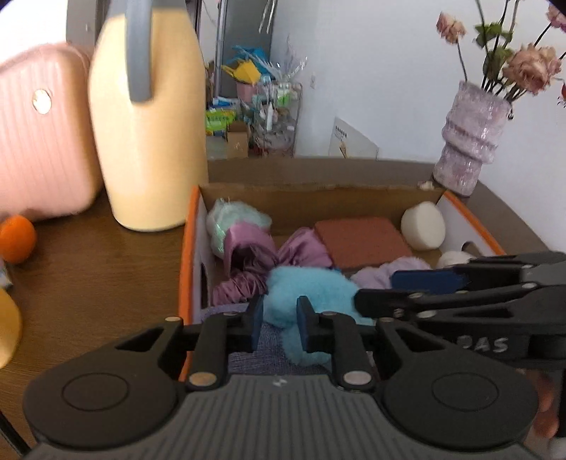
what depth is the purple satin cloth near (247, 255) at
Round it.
~0.20 m.
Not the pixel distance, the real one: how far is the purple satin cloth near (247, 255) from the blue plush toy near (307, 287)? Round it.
~0.05 m.
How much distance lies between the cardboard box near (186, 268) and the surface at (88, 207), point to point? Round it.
~0.27 m.
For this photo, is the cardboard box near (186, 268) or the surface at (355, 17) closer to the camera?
The cardboard box near (186, 268).
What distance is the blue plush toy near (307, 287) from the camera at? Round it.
~0.18 m.
